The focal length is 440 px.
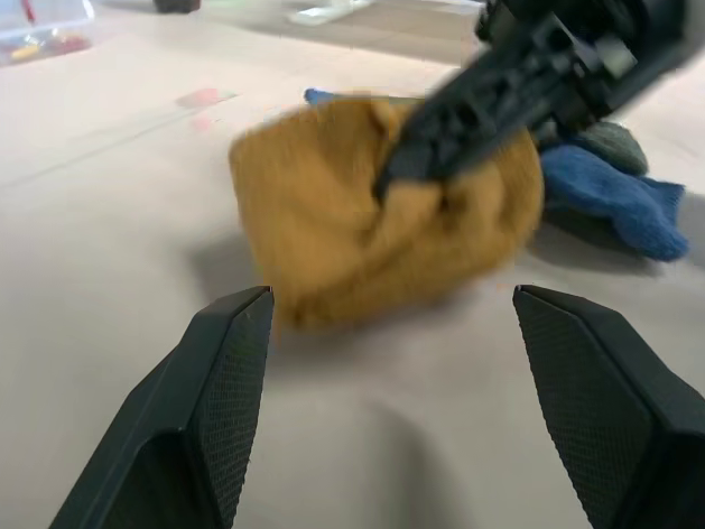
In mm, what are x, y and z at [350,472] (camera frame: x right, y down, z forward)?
(0, 54, 113)

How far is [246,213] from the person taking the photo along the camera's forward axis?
0.474ft

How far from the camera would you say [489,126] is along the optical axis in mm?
126

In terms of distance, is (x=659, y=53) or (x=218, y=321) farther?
(x=659, y=53)

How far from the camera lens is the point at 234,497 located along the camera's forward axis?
71 millimetres

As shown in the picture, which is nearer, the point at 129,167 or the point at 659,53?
the point at 659,53

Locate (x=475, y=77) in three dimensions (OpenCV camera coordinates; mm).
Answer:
(36, -54, 126)

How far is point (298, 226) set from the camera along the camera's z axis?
137 mm

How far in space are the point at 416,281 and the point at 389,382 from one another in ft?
0.105

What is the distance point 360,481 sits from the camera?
4.38 inches

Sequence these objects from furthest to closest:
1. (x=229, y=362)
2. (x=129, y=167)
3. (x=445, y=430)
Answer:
(x=129, y=167), (x=445, y=430), (x=229, y=362)

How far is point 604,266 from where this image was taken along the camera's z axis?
0.605 ft

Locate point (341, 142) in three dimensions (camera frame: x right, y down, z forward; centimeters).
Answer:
(-0.3, -4.1, 14.9)

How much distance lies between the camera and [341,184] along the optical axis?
14.6cm

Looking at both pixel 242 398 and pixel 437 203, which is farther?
pixel 437 203

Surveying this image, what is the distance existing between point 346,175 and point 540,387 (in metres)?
0.089

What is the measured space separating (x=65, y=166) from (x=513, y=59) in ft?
0.817

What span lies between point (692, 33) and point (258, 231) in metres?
0.140

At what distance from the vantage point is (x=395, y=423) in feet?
0.406

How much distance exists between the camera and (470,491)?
0.358 ft

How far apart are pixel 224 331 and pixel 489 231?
0.298 ft

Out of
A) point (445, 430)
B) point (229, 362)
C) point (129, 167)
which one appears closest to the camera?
point (229, 362)

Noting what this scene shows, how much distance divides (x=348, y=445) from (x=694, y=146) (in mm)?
291
